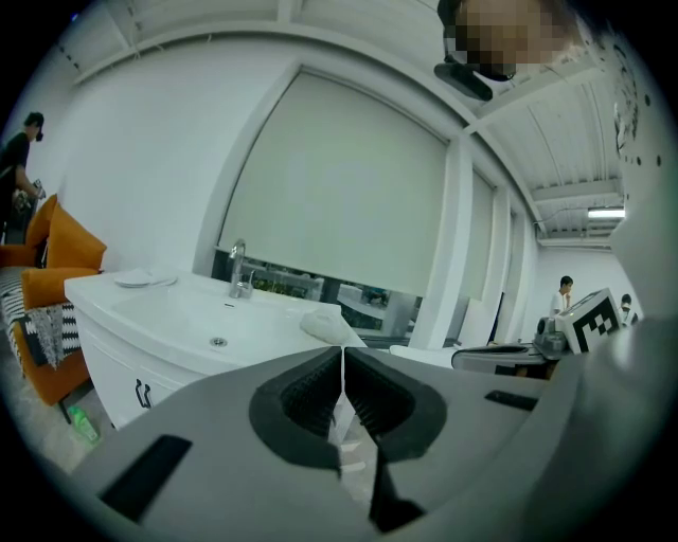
From where the picture was taken, the surface at column 405, row 271 is about 115.9 cm away.
The depth of the surface at column 413, row 273 is 118.8 cm.
The distance separating the surface at column 318, row 192 and the white moulded basin at column 201, row 317 is roughly 87.8 cm.
